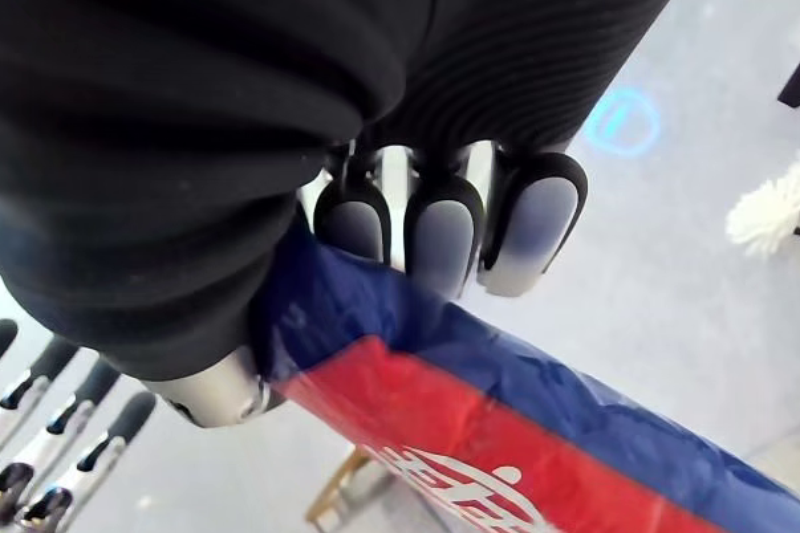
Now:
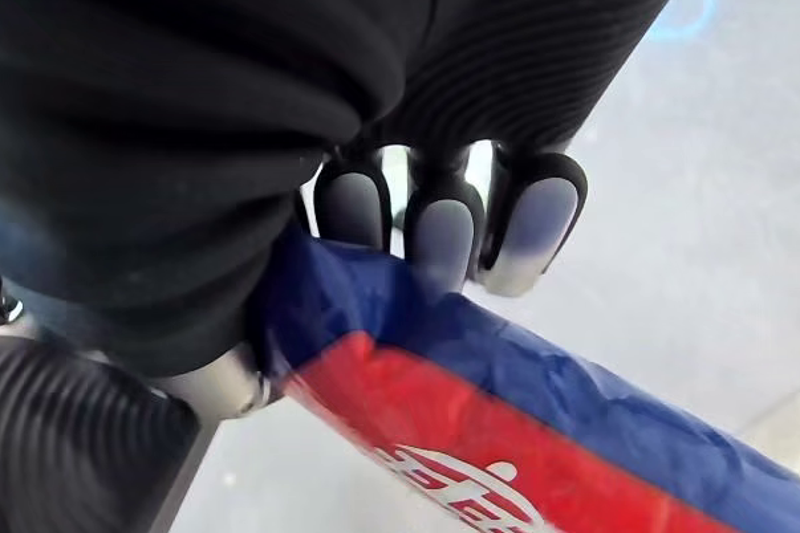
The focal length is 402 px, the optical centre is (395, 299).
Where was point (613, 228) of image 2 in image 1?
[544, 311]
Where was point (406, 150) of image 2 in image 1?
on the gripper
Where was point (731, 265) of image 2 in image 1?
[640, 364]
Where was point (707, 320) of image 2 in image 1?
hidden
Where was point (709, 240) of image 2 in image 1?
[623, 338]
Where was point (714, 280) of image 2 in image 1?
[624, 375]
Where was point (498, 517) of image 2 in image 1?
on the gripper
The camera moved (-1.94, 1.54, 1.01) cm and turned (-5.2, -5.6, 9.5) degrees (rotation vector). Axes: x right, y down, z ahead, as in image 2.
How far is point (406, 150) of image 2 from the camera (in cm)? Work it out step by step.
Same point in image 1: it moves with the camera, so can't triangulate
Depth ≈ 8.6 cm
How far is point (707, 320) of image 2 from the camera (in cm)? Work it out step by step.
Same point in image 1: hidden, so can't triangulate
Depth ≈ 37.6 cm
